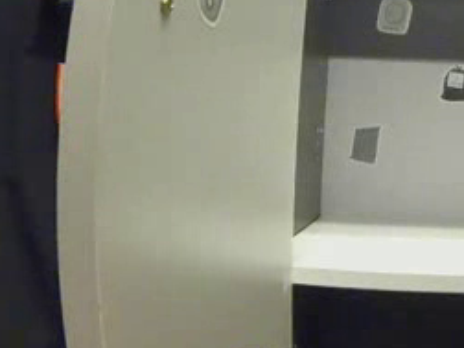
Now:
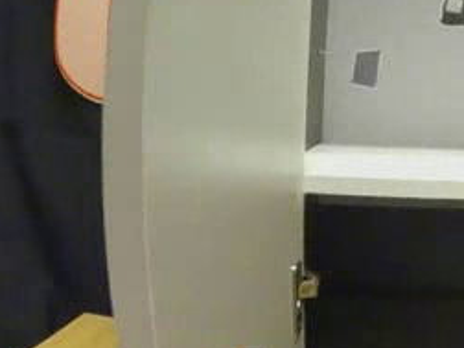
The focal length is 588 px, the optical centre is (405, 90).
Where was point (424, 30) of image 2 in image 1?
[425, 105]
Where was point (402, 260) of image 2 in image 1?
[400, 333]
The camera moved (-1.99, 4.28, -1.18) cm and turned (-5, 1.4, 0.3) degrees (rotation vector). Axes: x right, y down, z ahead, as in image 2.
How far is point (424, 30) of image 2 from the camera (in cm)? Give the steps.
Same point in image 1: (425, 105)
Lens distortion: too large to triangulate
Estimated depth ≈ 80.6 cm
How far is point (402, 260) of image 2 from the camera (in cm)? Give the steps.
Same point in image 1: (400, 333)
Lens distortion: too large to triangulate
Estimated depth ≈ 77.8 cm
